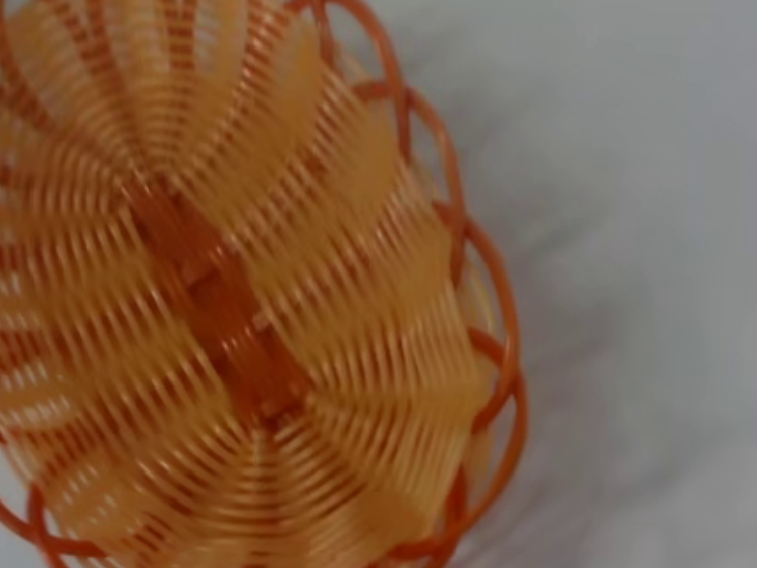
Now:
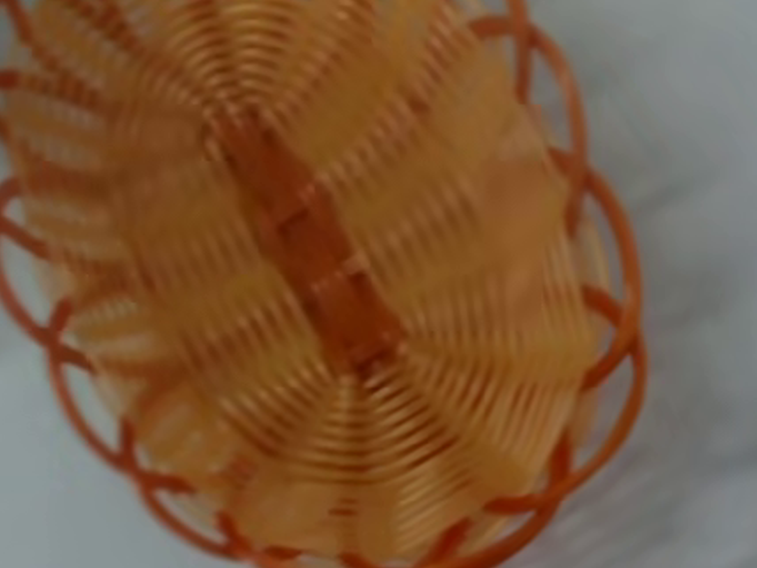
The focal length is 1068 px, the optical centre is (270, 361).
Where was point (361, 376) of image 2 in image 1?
[272, 429]
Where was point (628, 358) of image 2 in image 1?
[511, 398]
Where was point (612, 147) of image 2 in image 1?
[493, 200]
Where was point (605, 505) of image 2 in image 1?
[501, 538]
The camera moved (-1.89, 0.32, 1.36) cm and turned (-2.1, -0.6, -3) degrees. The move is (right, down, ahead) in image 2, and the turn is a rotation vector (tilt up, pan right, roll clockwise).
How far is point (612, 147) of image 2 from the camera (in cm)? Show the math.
In image 1: (493, 200)
Lens distortion: small
Without the rotation = (493, 200) rotated by (2.1, 0.6, 3) degrees = (515, 172)
Shift in x = 515 - 612 = -97 px
Pixels from centre = 515 - 270 = 245 px
Depth = (focal length * move right - pixels from centre * move ahead) / shift = (1068 * (-1.89) - 245 * 1.36) / (-97) = (-2018.52 - 333.2) / (-97) = -2351.72 / (-97) = 24.2 cm
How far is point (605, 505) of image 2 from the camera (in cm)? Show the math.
In image 1: (501, 538)
Lens distortion: small
Without the rotation = (501, 538) rotated by (2.1, 0.6, 3) degrees = (503, 510)
Shift in x = 503 - 605 = -102 px
Pixels from centre = 503 - 270 = 233 px
Depth = (focal length * move right - pixels from centre * move ahead) / shift = (1068 * (-1.89) - 233 * 1.36) / (-102) = (-2018.52 - 316.88) / (-102) = -2335.4 / (-102) = 22.9 cm
